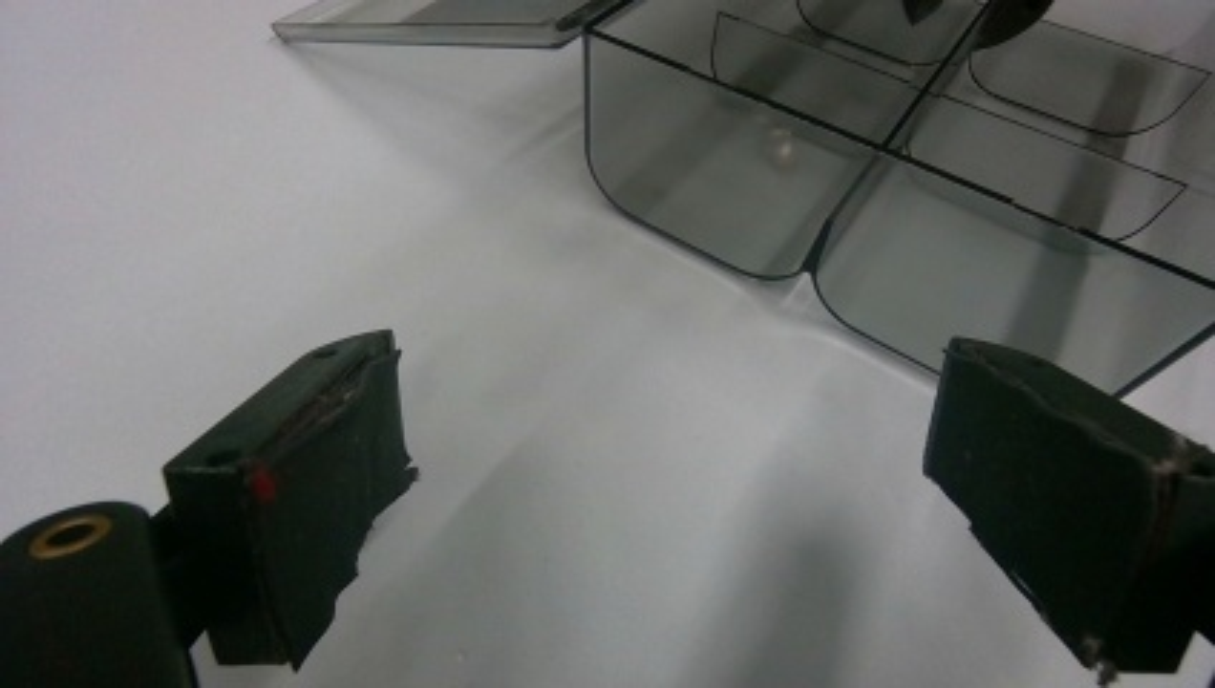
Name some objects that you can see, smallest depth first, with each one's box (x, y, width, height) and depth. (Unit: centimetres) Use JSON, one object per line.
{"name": "black plastic object", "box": [0, 333, 418, 355], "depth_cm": 6.5}
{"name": "black plastic object", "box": [926, 338, 289, 341], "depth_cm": 7.0}
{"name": "clear plastic container", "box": [275, 0, 940, 393], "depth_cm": 17.1}

